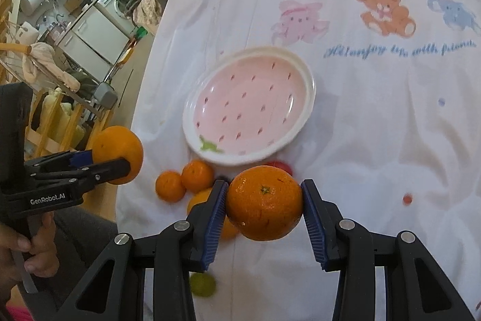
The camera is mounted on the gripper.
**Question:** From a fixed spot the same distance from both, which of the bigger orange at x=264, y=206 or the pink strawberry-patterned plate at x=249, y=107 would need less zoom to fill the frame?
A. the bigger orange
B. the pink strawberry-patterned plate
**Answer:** B. the pink strawberry-patterned plate

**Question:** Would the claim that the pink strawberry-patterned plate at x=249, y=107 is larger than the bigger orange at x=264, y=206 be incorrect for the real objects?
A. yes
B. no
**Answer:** B. no

